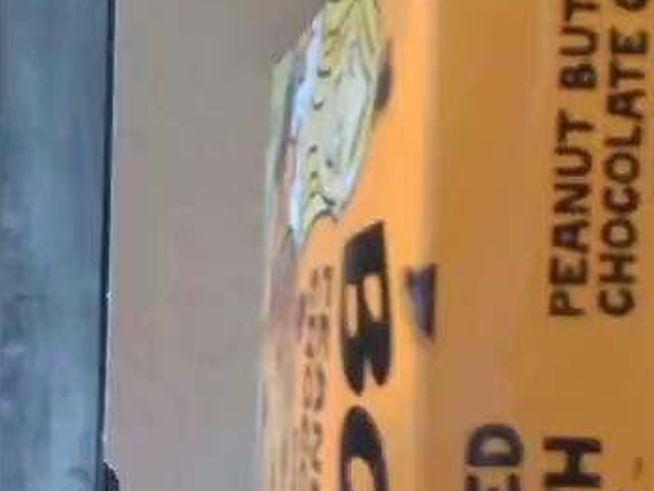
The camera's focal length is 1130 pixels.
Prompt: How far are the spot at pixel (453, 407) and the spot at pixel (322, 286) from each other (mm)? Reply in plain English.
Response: Between the spot at pixel (453, 407) and the spot at pixel (322, 286), the distance is 49 mm.

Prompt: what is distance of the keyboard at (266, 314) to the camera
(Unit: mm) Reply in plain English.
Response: I can't tell, because I don't see any keyboard.

